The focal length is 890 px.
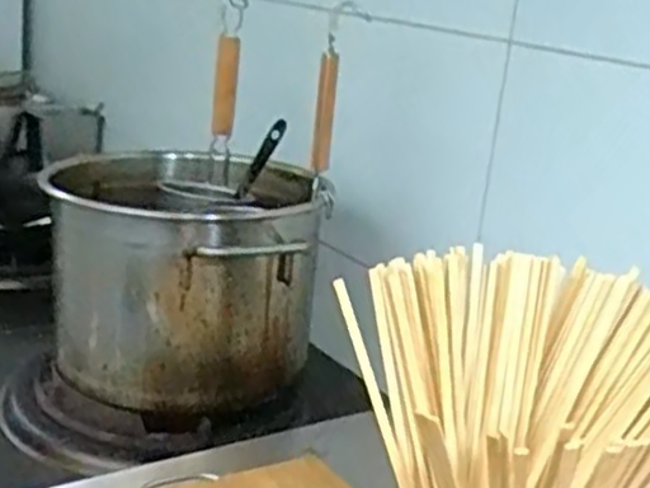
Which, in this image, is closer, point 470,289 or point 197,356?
point 470,289

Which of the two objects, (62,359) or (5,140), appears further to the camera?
(5,140)

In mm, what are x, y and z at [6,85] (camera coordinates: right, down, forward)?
(-580, -288, 1608)

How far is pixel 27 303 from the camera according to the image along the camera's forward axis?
1235 mm

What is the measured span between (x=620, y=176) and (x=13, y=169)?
45.20 inches

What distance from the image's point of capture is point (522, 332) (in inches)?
18.93

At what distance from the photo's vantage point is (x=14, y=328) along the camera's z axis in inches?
48.41

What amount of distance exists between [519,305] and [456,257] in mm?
43

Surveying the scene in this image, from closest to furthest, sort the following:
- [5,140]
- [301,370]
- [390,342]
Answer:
[390,342] → [301,370] → [5,140]

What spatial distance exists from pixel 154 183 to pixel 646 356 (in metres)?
0.713

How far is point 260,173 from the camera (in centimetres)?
99.9

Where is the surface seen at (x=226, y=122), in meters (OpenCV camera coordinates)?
(-0.119, -0.147, 1.077)

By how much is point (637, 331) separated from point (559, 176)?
0.484 metres

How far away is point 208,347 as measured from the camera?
2.906 ft

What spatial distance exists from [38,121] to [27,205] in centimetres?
16.7

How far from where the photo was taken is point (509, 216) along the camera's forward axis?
960 mm

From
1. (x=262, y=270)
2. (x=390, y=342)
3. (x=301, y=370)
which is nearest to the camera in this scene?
(x=390, y=342)

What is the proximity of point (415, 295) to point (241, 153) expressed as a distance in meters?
0.681

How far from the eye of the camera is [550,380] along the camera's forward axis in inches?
18.72

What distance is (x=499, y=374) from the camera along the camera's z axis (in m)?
0.480

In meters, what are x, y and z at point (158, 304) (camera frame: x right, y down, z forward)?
(-0.163, 0.059, 0.865)

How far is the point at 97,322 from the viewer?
35.98 inches
